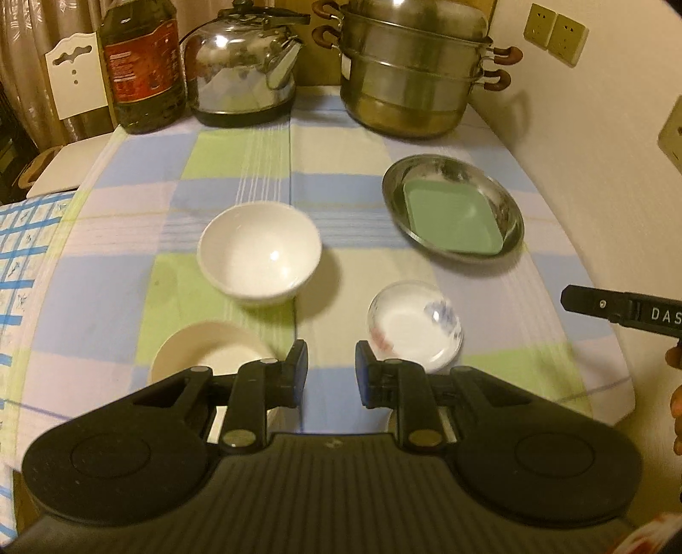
farther from camera: point <402, 265> or point <360, 148>? Return JSON.
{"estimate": "point <360, 148>"}
I need to know: is point <237, 419> over 120 millimeters from the camera? Return JSON.
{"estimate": false}
If you measured straight from point <382, 151> to point <509, 165> with a ruler, what would you get, in millimeters? A rough figure will do. Return JSON.
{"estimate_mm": 271}
Find the distance between point <556, 80> and the camera. I need it in millimeters. A rough figure will do. Return JSON.
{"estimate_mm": 402}
Is it more than 800 millimeters from the camera to point <68, 226>? Return JSON.
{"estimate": false}
For this image, determine the depth of point <509, 165>. I need it in millimeters. A rough figure will do. Return JSON.
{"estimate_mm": 547}
